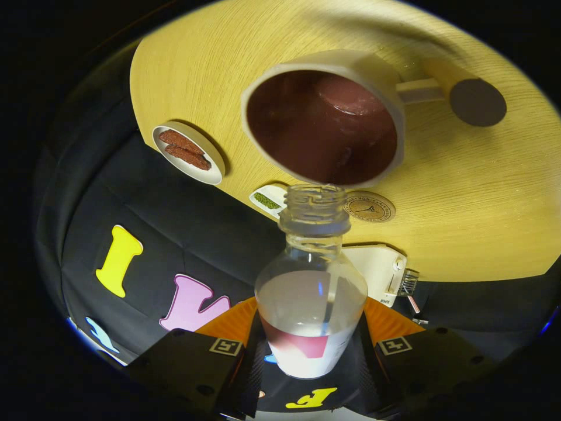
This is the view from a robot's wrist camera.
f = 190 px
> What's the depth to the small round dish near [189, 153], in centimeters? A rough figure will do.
38 centimeters
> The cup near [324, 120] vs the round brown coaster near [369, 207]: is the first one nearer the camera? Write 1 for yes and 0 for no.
1
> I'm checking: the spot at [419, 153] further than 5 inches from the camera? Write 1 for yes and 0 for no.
1
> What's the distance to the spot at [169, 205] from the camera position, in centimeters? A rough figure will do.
64 centimeters
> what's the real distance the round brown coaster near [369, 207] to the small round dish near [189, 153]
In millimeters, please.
399 millimeters
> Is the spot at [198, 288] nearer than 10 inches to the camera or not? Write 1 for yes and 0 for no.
0
